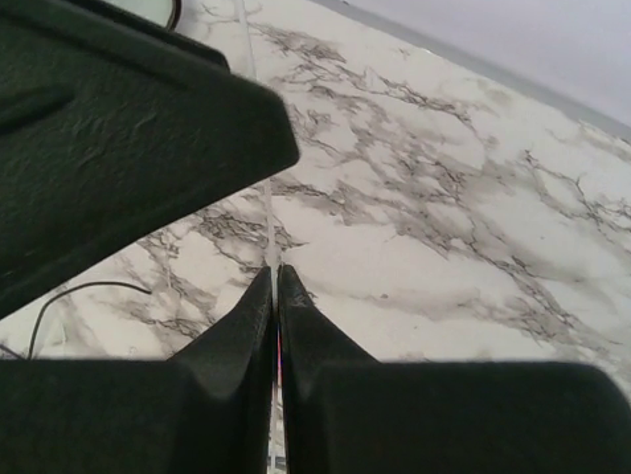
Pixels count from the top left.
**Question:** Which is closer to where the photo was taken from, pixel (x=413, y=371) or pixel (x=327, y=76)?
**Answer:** Pixel (x=413, y=371).

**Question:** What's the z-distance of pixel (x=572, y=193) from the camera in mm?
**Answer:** ~491 mm.

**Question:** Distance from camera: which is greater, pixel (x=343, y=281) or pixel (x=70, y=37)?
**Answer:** Pixel (x=343, y=281).

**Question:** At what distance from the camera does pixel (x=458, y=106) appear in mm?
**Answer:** ~531 mm.

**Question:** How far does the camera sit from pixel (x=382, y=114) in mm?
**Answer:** ~517 mm.

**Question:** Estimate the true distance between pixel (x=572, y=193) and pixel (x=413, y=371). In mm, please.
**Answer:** ~514 mm.

